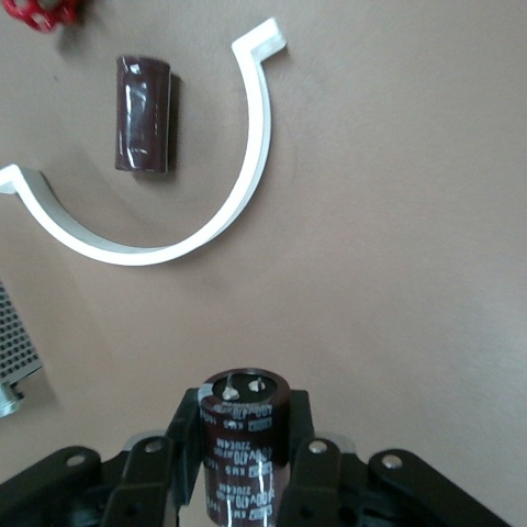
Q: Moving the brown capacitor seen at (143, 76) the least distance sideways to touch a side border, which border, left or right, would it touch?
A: Left.
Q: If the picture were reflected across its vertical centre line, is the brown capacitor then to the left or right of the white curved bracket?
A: Right.
